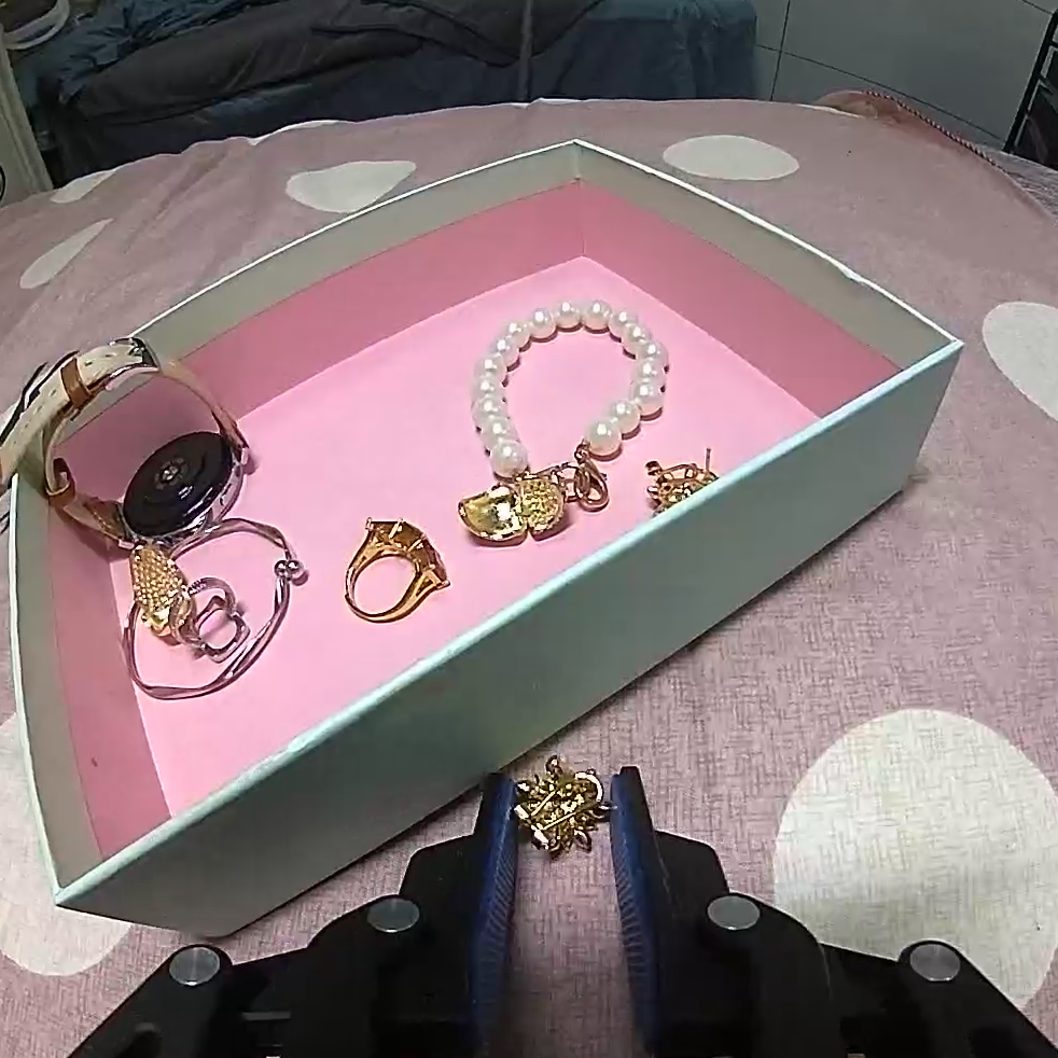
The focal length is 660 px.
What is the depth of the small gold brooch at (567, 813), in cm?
12.8
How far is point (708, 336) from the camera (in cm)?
18.8
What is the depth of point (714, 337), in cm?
18.8
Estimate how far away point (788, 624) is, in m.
0.14
